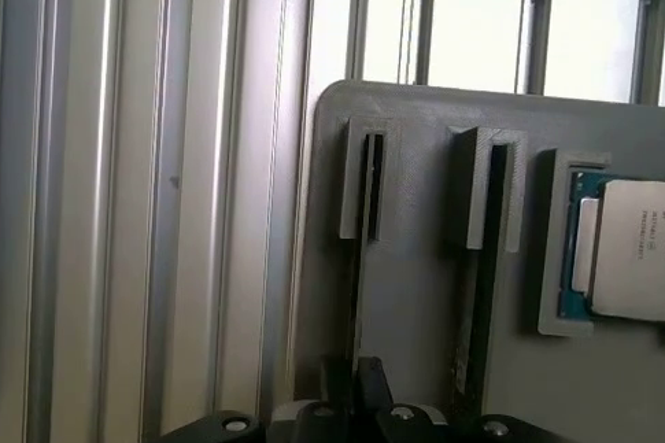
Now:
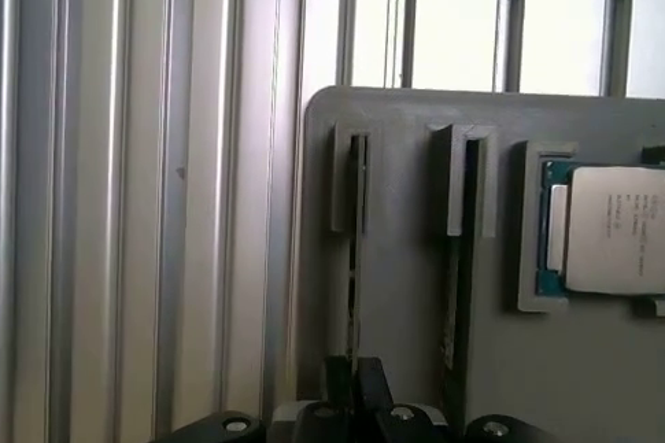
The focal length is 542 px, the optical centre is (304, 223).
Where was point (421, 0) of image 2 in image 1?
[439, 1]
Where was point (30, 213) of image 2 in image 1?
[11, 219]
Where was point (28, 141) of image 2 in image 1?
[11, 142]
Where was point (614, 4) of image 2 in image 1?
[647, 11]
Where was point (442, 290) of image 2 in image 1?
[456, 312]
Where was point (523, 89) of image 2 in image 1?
[551, 95]
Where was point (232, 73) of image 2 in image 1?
[233, 73]
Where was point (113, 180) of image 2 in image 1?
[101, 185]
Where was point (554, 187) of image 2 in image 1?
[584, 200]
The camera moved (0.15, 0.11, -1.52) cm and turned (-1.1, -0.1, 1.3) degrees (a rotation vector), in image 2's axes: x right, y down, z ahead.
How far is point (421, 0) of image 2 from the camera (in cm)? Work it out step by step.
In image 1: (439, 1)
Lens distortion: small
Corrected for the turn = (439, 1) rotated by (1.1, 0.1, -1.3) degrees = (436, -14)
Disparity in x = 436 − 421 = 15 px
Pixels from centre = 436 − 304 = 132 px
Depth = (focal length × move right − pixels from centre × move ahead) ÷ disparity = (542 × 0.15 − 132 × (-1.52)) ÷ 15 = (81.3 − (-200.64)) ÷ 15 = 281.94 ÷ 15 = 18.8 cm
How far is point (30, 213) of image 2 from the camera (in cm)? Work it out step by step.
In image 1: (11, 219)
Lens distortion: small
Corrected for the turn = (11, 219) rotated by (1.1, 0.1, -1.3) degrees = (12, 215)
Disparity in x = 12 − 30 = -18 px
Pixels from centre = 12 − 304 = -292 px
Depth = (focal length × move right − pixels from centre × move ahead) ÷ disparity = (542 × 0.15 − (-292) × (-1.52)) ÷ (-18) = (81.3 − 443.84) ÷ (-18) = -362.54 ÷ (-18) = 20.1 cm
